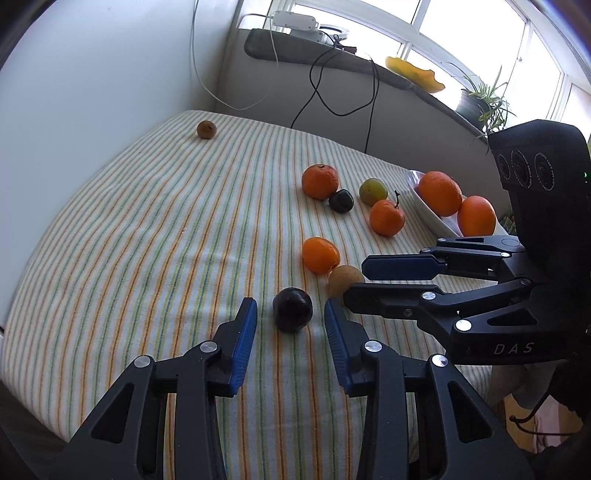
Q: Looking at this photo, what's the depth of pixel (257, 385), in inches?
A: 3.9 inches
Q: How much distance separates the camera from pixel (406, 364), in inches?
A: 2.7 inches
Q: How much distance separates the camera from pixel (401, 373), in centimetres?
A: 6.1 centimetres
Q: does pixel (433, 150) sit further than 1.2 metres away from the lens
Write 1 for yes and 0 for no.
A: 0
